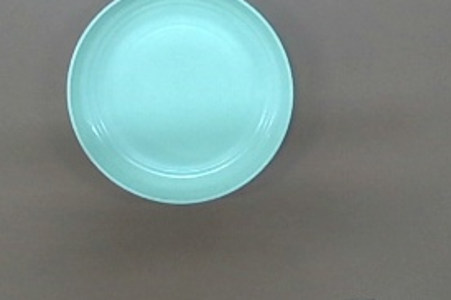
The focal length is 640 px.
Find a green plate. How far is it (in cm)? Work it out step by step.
Pixel: (180, 75)
Opposite edges: (68, 92), (292, 92)
Apparent span = 292 - 68 = 224 px
True span ≈ 19.6 cm
Distance = focal length × true span / apparent span = 640 × 19.6 / 224 = 56.0 cm
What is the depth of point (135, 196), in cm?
59.6
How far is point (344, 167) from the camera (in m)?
0.590
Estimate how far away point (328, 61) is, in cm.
57.6
